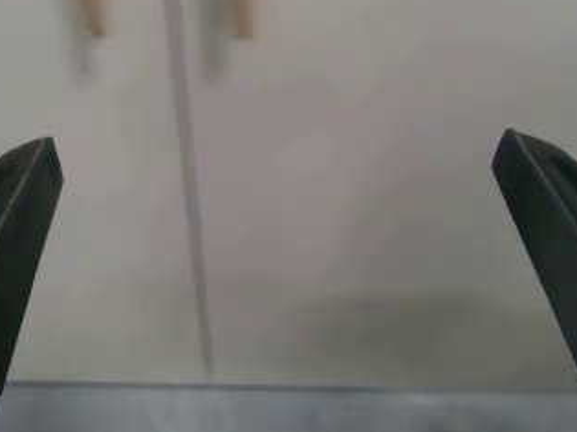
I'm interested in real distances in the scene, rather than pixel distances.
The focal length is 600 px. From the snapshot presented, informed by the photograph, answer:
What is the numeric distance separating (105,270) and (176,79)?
21.3 centimetres

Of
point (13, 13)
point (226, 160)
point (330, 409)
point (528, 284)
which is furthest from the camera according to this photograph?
point (330, 409)

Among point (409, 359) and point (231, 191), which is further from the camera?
point (409, 359)

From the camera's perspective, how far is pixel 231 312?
56.2 centimetres

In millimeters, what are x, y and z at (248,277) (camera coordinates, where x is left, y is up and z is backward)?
(37, -52, -520)

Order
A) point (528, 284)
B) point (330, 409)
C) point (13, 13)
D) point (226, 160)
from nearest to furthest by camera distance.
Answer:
point (13, 13)
point (226, 160)
point (528, 284)
point (330, 409)

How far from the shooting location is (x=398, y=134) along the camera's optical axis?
0.406 meters

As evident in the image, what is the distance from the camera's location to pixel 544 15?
0.344m

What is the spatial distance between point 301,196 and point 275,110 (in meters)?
0.085

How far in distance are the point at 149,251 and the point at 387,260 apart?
0.653 ft

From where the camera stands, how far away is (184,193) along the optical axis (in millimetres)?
434

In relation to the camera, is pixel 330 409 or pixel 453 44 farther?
pixel 330 409

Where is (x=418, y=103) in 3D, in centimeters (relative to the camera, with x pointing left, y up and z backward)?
(-8.2, 7.3, -38.6)

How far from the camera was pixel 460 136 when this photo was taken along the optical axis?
410mm

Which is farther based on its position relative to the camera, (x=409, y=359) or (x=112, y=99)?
(x=409, y=359)

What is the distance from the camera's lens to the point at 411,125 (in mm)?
399

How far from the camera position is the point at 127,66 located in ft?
1.144

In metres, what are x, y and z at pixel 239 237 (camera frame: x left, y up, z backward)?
(0.041, -0.016, -0.477)

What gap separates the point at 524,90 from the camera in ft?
1.263

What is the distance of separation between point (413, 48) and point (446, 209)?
0.153 metres

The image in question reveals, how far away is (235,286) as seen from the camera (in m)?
0.531

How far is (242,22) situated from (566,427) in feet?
2.400

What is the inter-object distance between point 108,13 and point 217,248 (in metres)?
0.220
